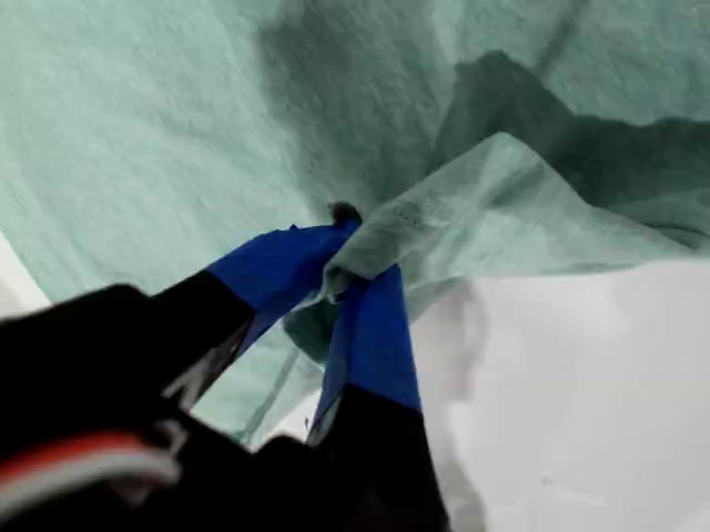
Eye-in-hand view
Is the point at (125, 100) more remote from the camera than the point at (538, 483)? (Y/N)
N
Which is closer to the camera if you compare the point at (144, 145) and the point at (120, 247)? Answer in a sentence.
In this photo, of the point at (144, 145) and the point at (120, 247), the one closer to the camera is the point at (144, 145).
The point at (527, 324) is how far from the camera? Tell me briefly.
The scene depth at the point at (527, 324) is 23.9 centimetres.
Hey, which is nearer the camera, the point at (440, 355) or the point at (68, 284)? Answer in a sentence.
Of the point at (440, 355) and the point at (68, 284), the lower depth value goes to the point at (440, 355).
